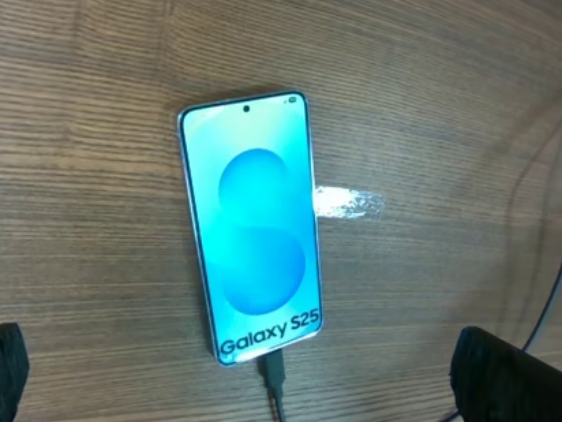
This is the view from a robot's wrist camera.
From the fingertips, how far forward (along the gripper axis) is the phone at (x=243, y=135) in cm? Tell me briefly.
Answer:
14.0 centimeters or so.
